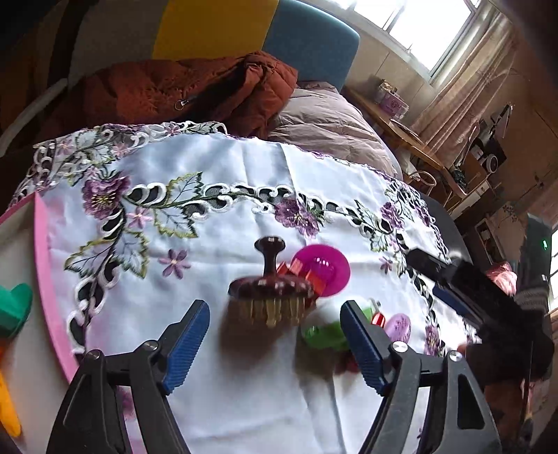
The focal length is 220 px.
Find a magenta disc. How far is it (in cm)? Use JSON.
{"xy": [323, 269], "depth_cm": 18.9}
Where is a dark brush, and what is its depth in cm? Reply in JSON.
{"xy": [270, 297], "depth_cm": 13.6}
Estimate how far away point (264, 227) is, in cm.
22.8
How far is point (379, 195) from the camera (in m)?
0.367
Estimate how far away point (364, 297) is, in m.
0.232
